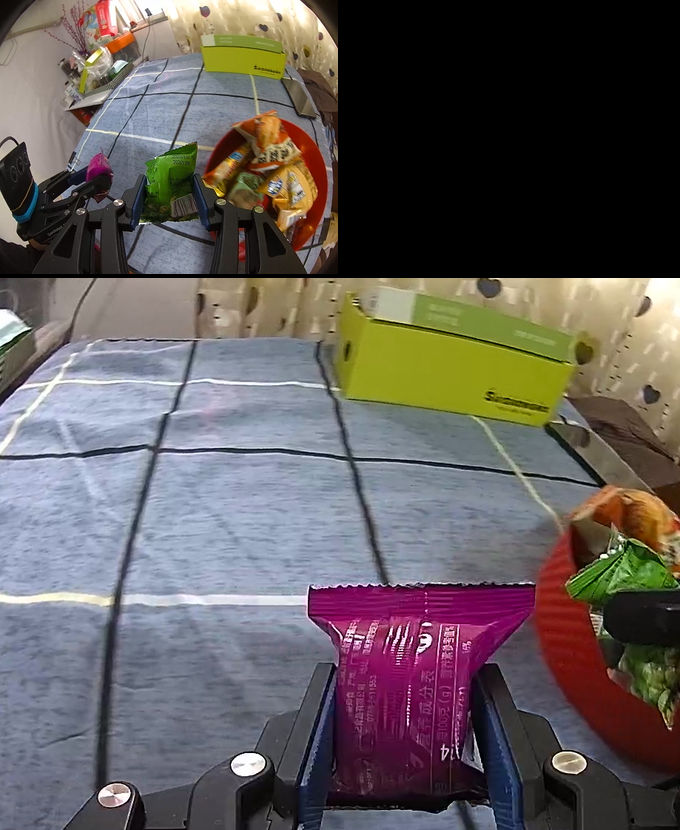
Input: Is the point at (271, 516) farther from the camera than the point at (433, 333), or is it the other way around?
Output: the point at (433, 333)
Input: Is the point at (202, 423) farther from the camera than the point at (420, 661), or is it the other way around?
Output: the point at (202, 423)
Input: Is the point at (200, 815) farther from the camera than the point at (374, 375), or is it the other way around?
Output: the point at (374, 375)
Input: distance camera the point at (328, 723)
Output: approximately 9cm
